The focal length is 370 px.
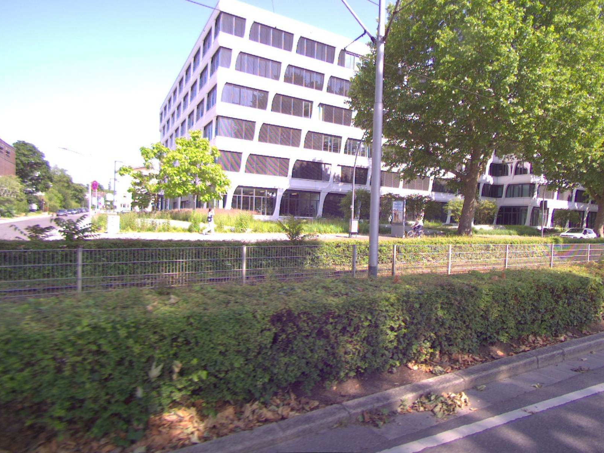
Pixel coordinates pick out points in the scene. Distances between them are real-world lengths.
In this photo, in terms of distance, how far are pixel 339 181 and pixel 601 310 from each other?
42326 millimetres

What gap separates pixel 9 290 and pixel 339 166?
140 ft

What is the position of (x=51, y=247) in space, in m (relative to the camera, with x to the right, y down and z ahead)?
(-5.36, 0.42, 8.27)

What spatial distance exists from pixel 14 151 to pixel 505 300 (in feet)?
326

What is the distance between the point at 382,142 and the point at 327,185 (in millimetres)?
38692

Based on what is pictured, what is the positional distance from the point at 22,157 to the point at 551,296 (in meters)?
98.6

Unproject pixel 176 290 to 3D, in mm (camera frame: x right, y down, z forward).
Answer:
(-2377, 1176, 7194)

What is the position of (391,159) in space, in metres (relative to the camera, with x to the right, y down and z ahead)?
(8.41, -6.04, 34.61)

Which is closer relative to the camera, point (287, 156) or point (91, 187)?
point (91, 187)

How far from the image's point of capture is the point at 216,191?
99.5 feet

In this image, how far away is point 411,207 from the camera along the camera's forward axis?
3821cm

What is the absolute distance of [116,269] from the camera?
8.77 m

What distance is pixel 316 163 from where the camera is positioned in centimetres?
4624

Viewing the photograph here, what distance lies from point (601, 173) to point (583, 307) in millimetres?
51817

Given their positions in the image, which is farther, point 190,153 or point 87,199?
point 87,199

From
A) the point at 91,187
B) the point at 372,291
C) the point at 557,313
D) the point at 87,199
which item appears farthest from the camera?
the point at 87,199

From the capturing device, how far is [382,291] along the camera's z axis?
142 inches

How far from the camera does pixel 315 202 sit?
4650 cm

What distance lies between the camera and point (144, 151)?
33.2 metres

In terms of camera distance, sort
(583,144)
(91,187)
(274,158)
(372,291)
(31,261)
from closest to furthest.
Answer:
1. (372,291)
2. (31,261)
3. (91,187)
4. (583,144)
5. (274,158)

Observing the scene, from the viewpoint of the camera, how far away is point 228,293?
708 centimetres

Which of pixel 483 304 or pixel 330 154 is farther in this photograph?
pixel 330 154

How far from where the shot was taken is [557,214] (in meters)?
53.2
